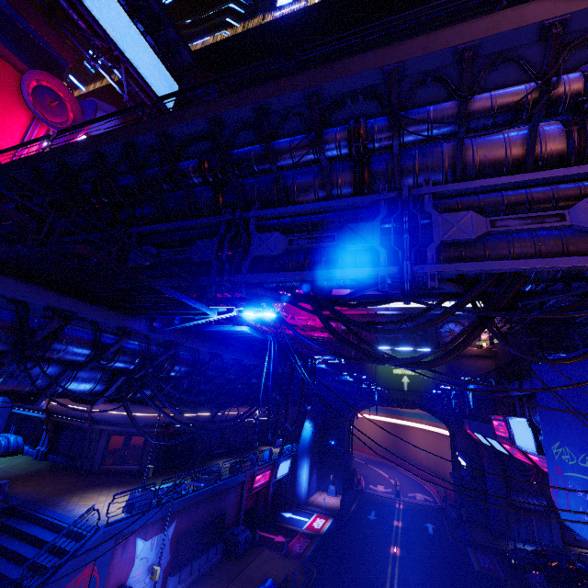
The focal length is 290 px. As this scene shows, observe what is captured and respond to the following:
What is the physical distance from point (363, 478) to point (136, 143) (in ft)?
171

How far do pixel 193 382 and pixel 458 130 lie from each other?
1179 centimetres

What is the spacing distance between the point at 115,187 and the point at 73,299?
288 inches

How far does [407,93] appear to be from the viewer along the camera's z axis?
713cm

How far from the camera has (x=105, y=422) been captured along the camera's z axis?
70.5 ft

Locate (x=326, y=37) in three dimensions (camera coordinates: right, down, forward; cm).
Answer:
(566, -4455, 5100)

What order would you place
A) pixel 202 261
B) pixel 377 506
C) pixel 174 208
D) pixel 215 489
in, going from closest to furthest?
pixel 202 261, pixel 174 208, pixel 215 489, pixel 377 506

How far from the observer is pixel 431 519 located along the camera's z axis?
31844 mm

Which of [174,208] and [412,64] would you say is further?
[174,208]

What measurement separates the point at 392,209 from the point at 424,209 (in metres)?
0.88

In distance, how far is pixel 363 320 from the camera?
45031mm

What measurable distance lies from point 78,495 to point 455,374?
38.1m

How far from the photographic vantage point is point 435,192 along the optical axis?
24.2ft

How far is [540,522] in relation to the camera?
91.5 feet

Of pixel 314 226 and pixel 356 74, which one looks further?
pixel 314 226

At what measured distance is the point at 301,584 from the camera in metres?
18.2

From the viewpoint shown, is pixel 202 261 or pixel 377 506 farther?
pixel 377 506

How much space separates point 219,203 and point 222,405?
8.75 m

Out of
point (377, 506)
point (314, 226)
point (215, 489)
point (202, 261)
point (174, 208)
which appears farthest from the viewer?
point (377, 506)

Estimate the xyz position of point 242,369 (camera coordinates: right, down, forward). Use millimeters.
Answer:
(-2157, 3150, 12219)

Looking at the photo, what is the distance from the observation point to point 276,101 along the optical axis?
7973 millimetres

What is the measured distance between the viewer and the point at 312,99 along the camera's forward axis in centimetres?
755

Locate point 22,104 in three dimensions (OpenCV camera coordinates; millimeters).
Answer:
(-20041, -14005, 21703)
